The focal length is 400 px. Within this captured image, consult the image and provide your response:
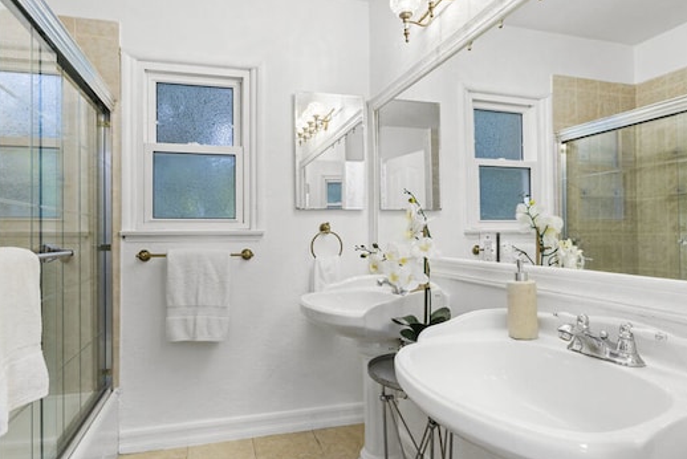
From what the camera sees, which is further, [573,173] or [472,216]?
[472,216]

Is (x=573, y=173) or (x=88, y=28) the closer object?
(x=573, y=173)

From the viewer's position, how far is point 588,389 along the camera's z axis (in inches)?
33.1

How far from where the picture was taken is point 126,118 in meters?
1.85

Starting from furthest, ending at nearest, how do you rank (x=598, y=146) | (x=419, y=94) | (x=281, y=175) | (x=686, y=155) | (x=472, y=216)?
1. (x=281, y=175)
2. (x=419, y=94)
3. (x=472, y=216)
4. (x=598, y=146)
5. (x=686, y=155)

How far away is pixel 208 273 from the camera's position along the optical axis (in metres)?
1.88

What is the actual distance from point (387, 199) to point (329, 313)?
80 centimetres

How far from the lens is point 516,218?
4.13ft

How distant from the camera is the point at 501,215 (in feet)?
4.33

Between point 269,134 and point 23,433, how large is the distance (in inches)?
62.2

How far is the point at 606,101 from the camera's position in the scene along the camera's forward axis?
103cm

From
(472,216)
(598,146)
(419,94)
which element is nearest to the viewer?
(598,146)

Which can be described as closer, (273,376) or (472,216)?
(472,216)

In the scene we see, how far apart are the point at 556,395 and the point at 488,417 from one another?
0.41m

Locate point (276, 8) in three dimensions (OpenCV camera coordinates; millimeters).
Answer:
(-361, -1168, 2099)

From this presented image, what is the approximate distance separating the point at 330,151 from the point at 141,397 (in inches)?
62.3

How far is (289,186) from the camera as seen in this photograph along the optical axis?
2.10m

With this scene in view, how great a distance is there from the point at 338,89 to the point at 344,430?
1845 mm

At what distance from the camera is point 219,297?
1891 mm

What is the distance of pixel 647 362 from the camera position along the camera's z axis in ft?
2.69

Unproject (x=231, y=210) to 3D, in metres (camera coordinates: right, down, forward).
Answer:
(-0.60, -0.10, 2.05)

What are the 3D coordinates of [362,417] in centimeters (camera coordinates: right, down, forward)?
(10, 104, 217)

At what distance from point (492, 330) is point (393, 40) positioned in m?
1.51
